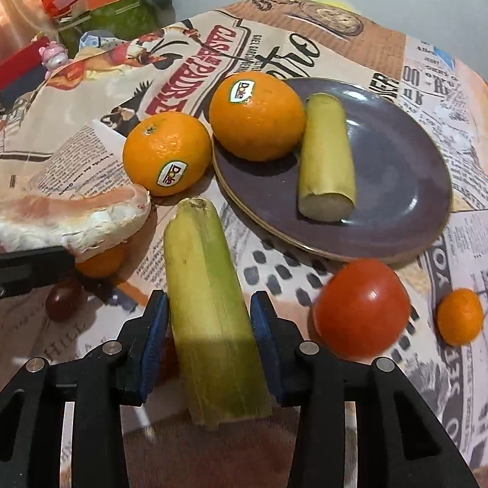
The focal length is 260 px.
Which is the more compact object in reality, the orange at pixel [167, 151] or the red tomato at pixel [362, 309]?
red tomato
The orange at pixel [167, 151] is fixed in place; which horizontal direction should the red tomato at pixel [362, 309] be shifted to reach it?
left
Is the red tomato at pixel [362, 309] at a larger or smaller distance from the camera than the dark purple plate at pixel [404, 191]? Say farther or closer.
closer
